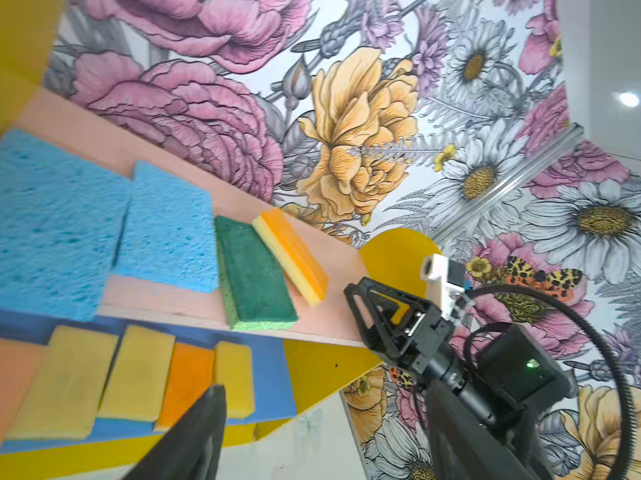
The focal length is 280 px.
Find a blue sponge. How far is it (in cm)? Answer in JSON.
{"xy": [30, 221], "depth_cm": 16.9}
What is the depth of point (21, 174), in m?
0.18
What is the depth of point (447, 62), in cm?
50.4
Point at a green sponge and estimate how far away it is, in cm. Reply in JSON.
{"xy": [258, 305], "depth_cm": 25.9}
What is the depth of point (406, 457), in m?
0.81
